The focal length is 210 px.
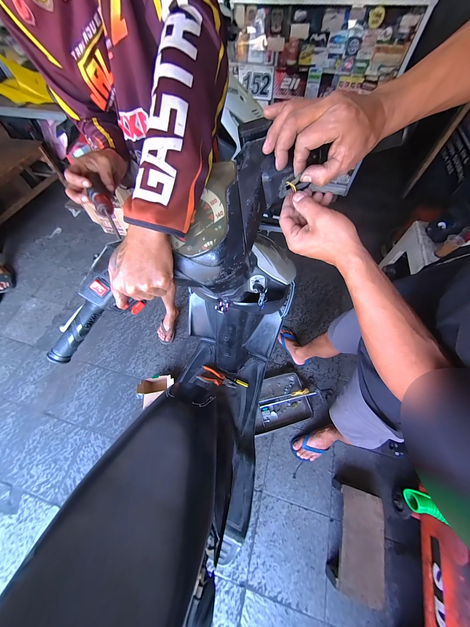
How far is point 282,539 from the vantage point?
834 millimetres

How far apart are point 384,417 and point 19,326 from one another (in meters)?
1.891

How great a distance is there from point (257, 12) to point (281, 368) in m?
1.909

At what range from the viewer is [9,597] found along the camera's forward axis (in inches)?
11.39

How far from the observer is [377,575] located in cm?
78.3

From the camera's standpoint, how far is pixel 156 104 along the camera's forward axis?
0.244 m

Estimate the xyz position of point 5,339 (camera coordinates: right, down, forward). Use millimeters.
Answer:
(-1406, 161, 1268)

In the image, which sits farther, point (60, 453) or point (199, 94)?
point (60, 453)

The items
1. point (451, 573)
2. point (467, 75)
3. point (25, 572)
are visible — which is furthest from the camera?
point (451, 573)

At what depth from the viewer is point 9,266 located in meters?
1.499

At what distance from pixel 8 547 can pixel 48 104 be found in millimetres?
2682

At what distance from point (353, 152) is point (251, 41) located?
5.359 ft

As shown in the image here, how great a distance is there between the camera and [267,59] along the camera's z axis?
123.1 centimetres

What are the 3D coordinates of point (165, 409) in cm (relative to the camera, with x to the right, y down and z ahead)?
(-14.0, 19.4, 42.0)

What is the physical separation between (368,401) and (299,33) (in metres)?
1.815

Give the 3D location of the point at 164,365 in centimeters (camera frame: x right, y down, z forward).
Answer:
(-40.7, 29.6, 118.8)

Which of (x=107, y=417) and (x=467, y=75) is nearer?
(x=467, y=75)

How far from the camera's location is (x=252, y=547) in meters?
0.829

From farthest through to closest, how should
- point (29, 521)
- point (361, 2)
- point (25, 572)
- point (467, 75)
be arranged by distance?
point (361, 2), point (29, 521), point (25, 572), point (467, 75)

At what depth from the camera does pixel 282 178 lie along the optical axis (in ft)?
0.985

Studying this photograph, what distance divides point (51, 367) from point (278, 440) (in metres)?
1.300

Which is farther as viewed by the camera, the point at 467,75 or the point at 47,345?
the point at 47,345

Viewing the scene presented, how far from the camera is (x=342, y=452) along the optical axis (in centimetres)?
98.6
